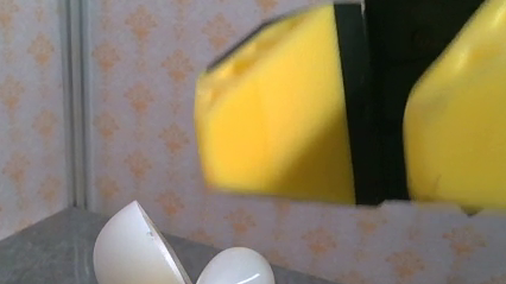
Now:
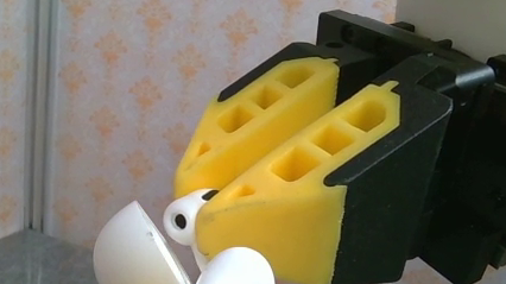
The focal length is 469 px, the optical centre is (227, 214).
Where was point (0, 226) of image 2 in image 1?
[47, 205]
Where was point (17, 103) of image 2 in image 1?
[54, 85]
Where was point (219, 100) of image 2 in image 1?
moved
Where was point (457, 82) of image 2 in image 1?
moved
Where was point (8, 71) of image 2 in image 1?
[44, 54]
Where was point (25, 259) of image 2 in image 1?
[73, 235]
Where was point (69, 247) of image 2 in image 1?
hidden
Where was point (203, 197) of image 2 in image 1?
moved
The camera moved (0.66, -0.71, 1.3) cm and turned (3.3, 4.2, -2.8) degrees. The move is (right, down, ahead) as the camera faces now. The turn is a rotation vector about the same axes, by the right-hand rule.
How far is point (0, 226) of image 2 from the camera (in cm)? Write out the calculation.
In image 1: (47, 205)
Lens distortion: small
Without the rotation = (47, 205) rotated by (-3.3, -4.2, 2.8) degrees = (6, 222)
Parallax in x = 6 − 0 = 6 px, too small to triangulate
Depth by eye ≈ 84.1 cm
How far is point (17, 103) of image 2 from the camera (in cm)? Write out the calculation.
In image 1: (54, 85)
Lens distortion: small
Without the rotation = (54, 85) rotated by (-3.3, -4.2, 2.8) degrees = (23, 101)
Parallax in x = 23 − 17 = 6 px, too small to triangulate
Depth by eye ≈ 79.9 cm
